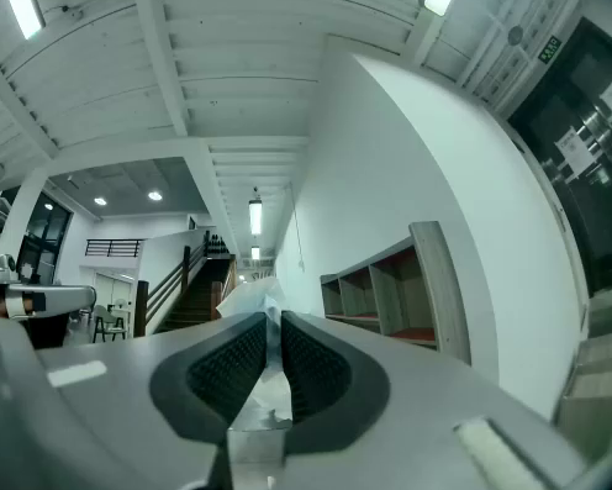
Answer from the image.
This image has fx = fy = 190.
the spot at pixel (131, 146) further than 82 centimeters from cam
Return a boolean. True
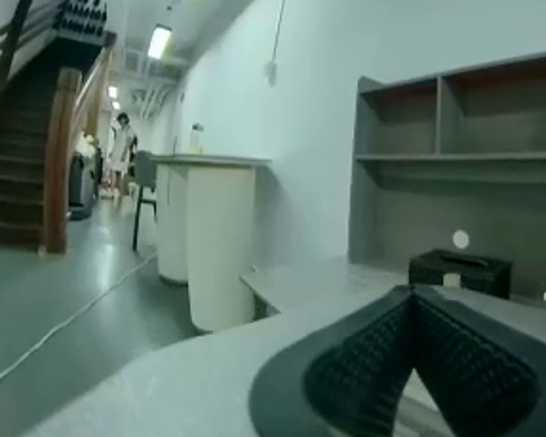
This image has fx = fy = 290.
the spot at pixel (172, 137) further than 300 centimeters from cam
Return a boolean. True
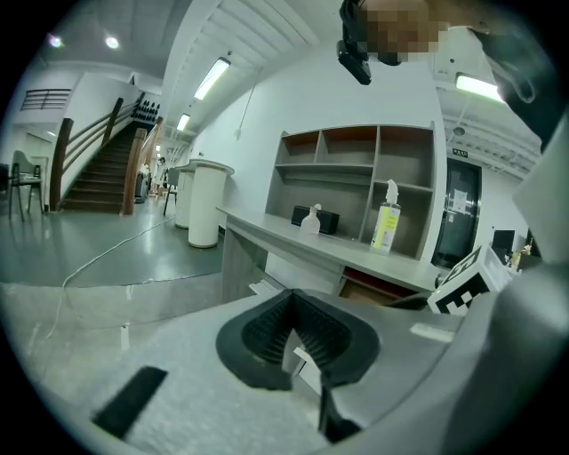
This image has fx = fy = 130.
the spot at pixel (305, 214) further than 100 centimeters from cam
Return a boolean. False
